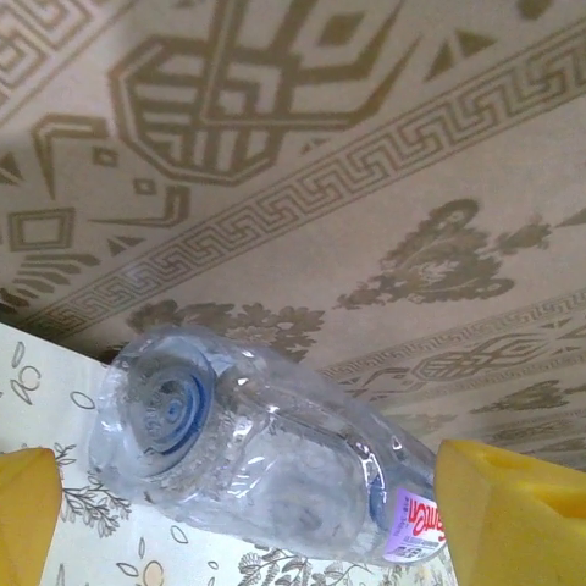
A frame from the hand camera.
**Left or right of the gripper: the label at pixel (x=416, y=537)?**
right

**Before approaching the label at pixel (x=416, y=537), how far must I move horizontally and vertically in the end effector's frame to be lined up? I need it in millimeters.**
62 mm right; 78 mm down

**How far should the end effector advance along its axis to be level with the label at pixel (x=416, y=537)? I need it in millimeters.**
43 mm

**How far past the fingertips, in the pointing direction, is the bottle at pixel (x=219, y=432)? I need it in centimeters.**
1.7 cm

